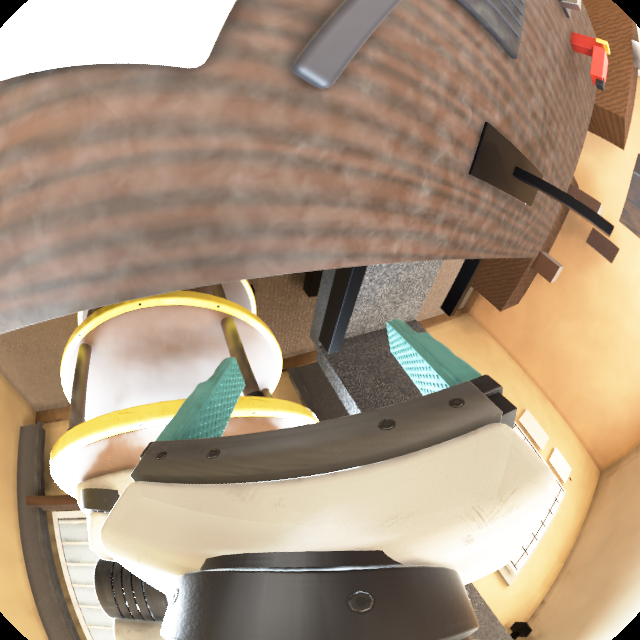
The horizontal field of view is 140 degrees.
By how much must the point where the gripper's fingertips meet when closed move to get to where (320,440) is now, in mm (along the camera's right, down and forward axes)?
(5, 7, -120)

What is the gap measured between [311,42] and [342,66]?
0.142 feet

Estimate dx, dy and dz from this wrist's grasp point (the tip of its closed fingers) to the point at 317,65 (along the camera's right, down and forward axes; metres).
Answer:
(0.003, -0.278, -0.012)

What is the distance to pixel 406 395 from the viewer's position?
31.68 inches

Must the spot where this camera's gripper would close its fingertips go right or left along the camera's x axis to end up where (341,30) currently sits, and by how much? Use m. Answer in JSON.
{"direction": "right", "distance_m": 0.027}

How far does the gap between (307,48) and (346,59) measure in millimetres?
43

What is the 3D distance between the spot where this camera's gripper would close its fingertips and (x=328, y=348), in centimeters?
53.1

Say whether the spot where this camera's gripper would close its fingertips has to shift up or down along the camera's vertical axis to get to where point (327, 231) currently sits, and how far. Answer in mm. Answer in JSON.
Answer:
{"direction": "up", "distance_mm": 153}

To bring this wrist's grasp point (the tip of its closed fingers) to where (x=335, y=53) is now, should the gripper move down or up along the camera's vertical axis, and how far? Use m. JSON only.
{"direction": "up", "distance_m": 0.296}

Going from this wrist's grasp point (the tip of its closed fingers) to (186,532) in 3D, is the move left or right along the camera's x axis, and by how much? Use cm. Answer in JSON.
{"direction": "left", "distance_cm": 2.3}

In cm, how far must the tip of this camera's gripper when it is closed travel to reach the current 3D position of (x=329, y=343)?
51.9

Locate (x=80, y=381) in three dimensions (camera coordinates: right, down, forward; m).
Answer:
(-0.393, 0.101, 0.292)

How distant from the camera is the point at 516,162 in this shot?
0.42 metres

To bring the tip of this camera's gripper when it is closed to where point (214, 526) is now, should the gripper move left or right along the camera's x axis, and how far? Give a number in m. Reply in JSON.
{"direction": "left", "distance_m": 0.017}

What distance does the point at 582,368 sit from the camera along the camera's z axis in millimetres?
1569

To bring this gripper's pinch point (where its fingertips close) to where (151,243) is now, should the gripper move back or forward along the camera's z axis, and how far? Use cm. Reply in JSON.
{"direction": "forward", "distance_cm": 6.8}

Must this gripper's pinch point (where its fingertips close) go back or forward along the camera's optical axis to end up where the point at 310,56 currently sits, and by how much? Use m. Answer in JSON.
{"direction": "back", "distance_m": 0.021}

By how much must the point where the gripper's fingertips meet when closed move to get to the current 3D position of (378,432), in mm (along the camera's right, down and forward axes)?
(20, 4, -122)

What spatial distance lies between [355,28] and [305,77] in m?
0.09

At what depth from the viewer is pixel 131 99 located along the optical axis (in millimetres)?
137
